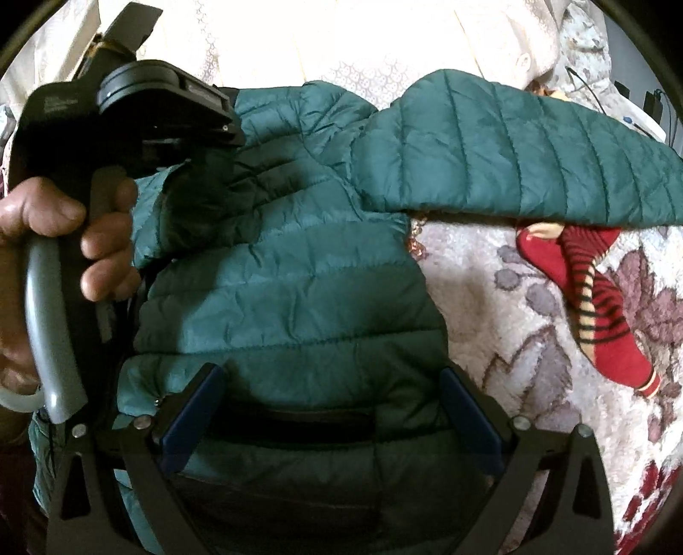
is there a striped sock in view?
yes, a red one with stripes

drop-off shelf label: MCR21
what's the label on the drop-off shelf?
the drop-off shelf is labelled MCR21.

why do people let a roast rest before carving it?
resting lets the juices settle back into the meat so it stays moist.

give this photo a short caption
green quilted jacket laid out on a bed

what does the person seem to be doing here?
they seem to be handling or folding a puffy jacket using a hand-held gripper.

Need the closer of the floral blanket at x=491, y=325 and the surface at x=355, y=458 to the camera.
the surface at x=355, y=458

